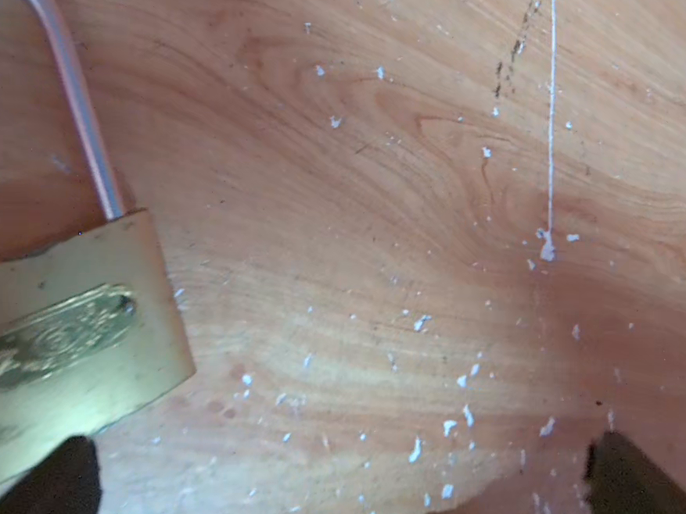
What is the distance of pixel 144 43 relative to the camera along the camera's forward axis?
0.483 feet

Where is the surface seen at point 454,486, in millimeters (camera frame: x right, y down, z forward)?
(45, 83, 229)

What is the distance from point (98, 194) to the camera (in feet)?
0.45

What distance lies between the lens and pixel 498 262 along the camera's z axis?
0.780ft

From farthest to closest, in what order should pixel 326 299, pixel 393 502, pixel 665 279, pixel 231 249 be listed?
pixel 665 279, pixel 393 502, pixel 326 299, pixel 231 249

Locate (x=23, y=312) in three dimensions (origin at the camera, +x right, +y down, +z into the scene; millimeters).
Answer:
(-74, 11, 126)

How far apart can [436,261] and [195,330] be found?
99 millimetres

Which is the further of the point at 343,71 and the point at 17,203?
the point at 343,71

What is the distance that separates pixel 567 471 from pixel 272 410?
16.5 centimetres

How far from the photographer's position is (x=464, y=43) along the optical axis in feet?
0.71

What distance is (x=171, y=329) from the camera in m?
0.15

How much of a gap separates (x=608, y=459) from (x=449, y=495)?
139 millimetres

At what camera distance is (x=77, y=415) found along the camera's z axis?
0.14 m

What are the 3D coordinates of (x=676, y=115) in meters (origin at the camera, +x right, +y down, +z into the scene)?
(0.210, -0.085, 0.322)

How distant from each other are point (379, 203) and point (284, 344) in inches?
2.34

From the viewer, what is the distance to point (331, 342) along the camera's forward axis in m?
0.19

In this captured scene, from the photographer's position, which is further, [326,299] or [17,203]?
[326,299]

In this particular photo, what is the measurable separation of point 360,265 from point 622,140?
0.19m

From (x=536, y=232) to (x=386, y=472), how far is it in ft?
0.40

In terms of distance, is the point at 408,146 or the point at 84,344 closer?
the point at 84,344

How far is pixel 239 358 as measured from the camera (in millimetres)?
173

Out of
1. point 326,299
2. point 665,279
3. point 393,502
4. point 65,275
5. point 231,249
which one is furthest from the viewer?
point 665,279

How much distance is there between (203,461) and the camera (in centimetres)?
17.0
